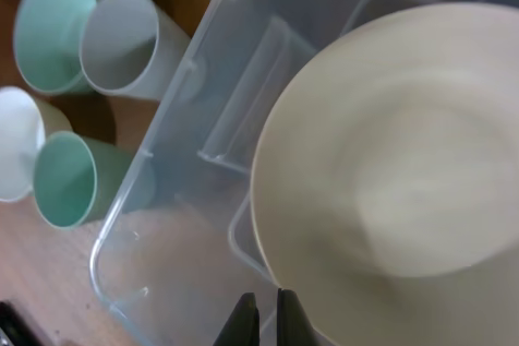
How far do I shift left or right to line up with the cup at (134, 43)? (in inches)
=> About 4.2 in to the left.
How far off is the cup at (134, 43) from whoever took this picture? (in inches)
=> About 11.8 in.
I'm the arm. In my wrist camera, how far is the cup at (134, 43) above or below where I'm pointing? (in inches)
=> About 2.1 in up.
